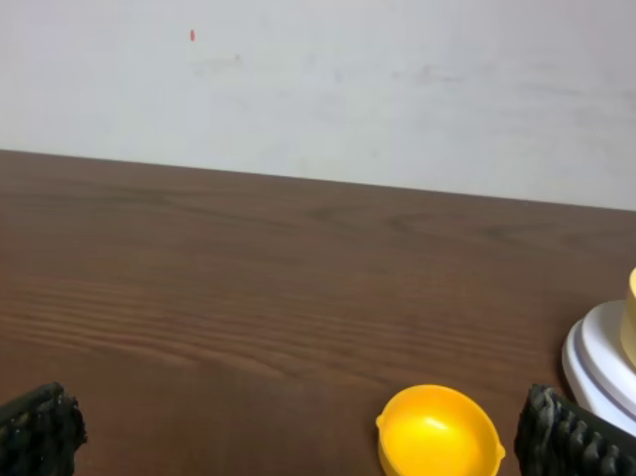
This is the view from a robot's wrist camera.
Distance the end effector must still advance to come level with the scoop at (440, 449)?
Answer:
About 4.7 inches, forward only.
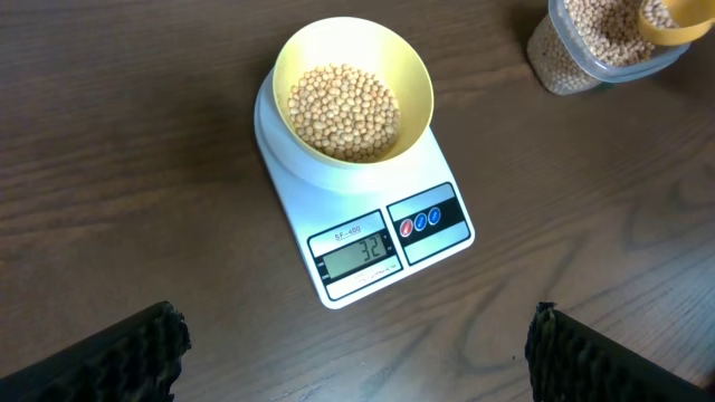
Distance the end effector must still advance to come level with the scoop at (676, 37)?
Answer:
About 11.8 inches, forward only.
